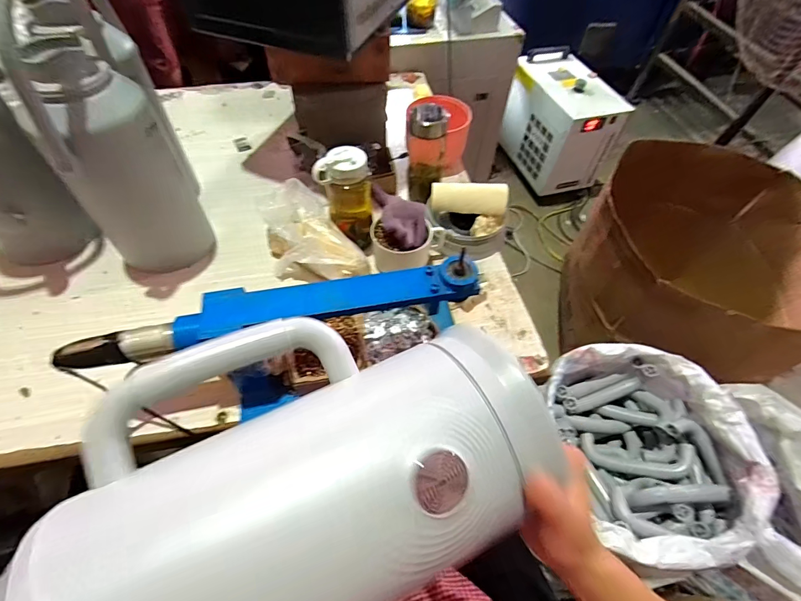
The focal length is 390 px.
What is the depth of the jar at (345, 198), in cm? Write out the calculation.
Edge pixels: (342, 145), (364, 251)
True size ≈ 19.3 cm
Size in pixels = √((364 - 342)² + (251 - 145)²) = 108 px
Depth = focal length × true size / size in pixels = 390 × 19.3 / 108 = 69.7 cm
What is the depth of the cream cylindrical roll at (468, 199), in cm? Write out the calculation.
Edge pixels: (429, 198), (508, 200)
True size ≈ 15.4 cm
Size in pixels = √((508 - 429)² + (200 - 198)²) = 79 px
Depth = focal length × true size / size in pixels = 390 × 15.4 / 79 = 76.0 cm
